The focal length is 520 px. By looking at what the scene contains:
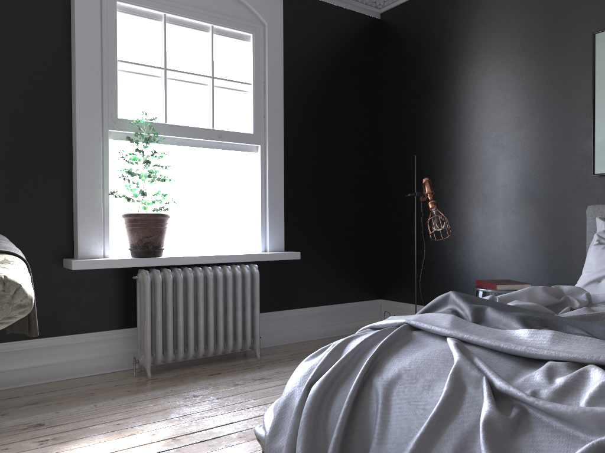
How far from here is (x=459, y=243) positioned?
5.01 metres

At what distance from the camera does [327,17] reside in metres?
5.41

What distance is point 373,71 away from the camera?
5787mm

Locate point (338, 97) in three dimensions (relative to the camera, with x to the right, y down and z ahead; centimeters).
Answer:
(38, -147, 550)

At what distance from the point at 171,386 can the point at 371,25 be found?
14.1 ft

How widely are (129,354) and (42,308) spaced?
29.8 inches

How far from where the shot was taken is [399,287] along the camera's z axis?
18.6 feet

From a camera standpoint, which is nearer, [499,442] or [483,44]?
[499,442]

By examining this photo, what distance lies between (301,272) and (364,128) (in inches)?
69.3

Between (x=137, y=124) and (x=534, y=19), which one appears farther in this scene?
(x=534, y=19)

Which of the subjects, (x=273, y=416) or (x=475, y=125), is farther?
(x=475, y=125)

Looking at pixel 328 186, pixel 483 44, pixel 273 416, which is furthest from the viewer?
pixel 328 186

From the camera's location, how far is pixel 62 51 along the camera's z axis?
3.94m

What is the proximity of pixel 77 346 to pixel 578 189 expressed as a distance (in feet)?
13.3

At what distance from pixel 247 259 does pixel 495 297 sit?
2.35 metres

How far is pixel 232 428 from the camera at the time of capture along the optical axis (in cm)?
297

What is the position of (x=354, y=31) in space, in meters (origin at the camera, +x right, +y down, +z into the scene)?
(0.56, -2.21, 5.63)

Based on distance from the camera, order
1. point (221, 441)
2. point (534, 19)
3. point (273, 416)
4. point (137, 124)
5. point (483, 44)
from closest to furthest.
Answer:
point (273, 416) < point (221, 441) < point (137, 124) < point (534, 19) < point (483, 44)

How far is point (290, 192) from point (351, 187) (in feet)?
2.58

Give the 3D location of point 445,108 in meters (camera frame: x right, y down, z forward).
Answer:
(1.40, -1.26, 5.13)

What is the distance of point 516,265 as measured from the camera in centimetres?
454

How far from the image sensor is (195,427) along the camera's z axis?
9.78 ft

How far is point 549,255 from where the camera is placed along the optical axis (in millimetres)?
4295
